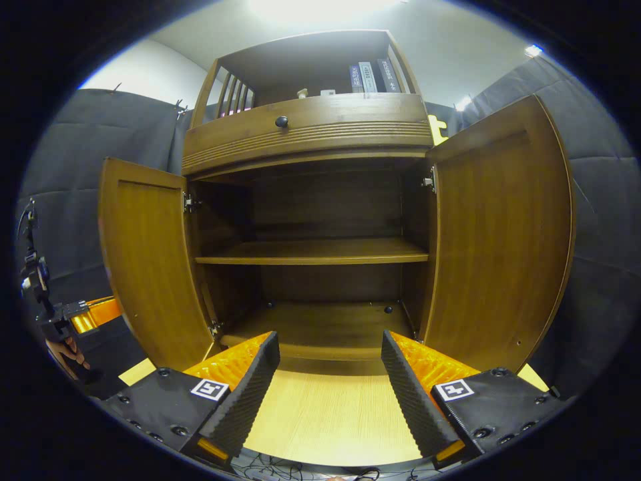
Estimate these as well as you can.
### what depth is the shoe cabinet at (x=310, y=140) at
Give it in centimetres.
Roughly 34.9 centimetres

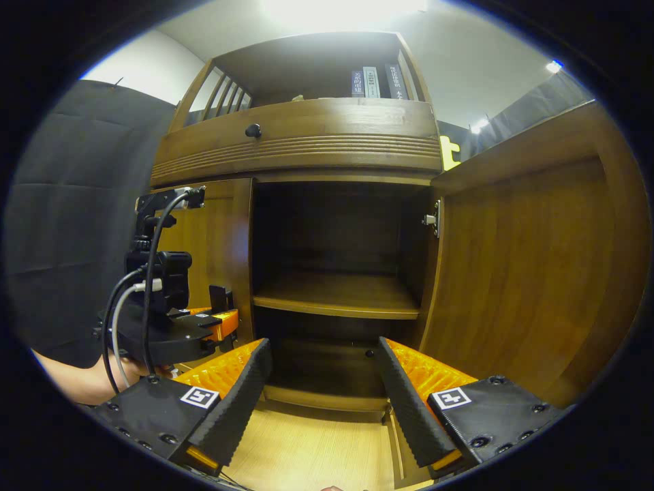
### what depth is the spot at pixel (x=247, y=204) at
Give it in centimetres.
Roughly 30.1 centimetres

